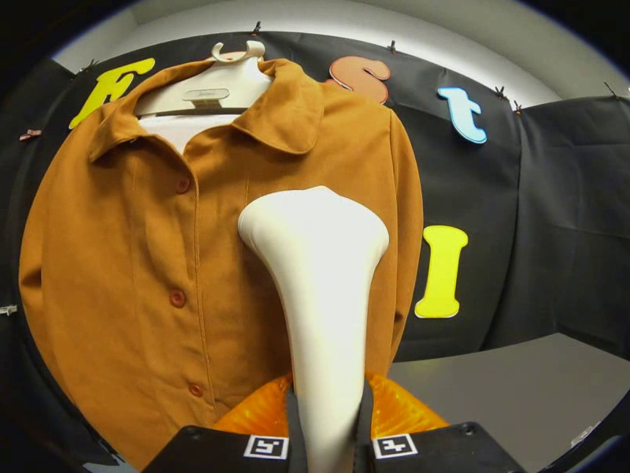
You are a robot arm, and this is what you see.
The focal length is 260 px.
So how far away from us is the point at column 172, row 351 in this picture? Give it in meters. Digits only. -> 0.171
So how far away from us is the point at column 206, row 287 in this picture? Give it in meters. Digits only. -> 0.180
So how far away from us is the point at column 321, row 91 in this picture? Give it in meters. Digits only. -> 0.219
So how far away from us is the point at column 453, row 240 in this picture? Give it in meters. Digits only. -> 0.703
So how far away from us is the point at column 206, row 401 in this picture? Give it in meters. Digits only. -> 0.168
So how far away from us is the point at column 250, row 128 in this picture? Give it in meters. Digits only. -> 0.177
